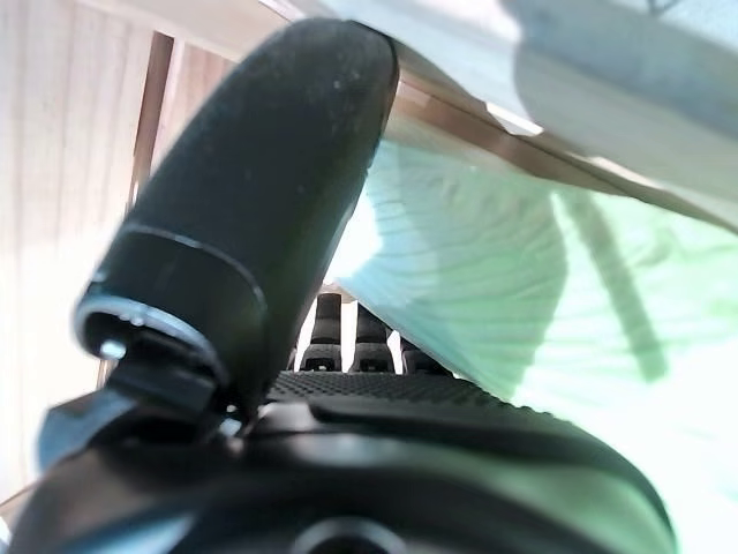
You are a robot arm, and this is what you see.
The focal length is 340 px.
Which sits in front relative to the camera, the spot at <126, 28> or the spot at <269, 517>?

spot at <269, 517>

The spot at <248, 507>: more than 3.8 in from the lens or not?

no

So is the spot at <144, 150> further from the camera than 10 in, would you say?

no

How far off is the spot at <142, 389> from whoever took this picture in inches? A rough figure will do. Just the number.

2

